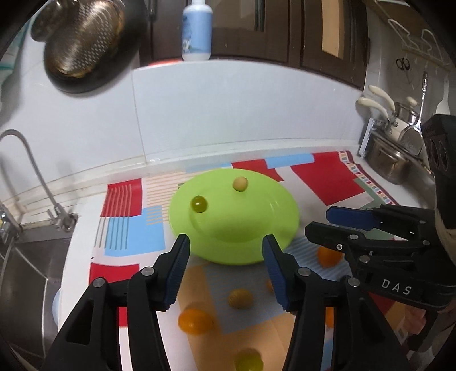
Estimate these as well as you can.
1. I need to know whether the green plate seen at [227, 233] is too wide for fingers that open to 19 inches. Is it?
No.
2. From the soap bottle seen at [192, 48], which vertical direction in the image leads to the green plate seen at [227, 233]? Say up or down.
down
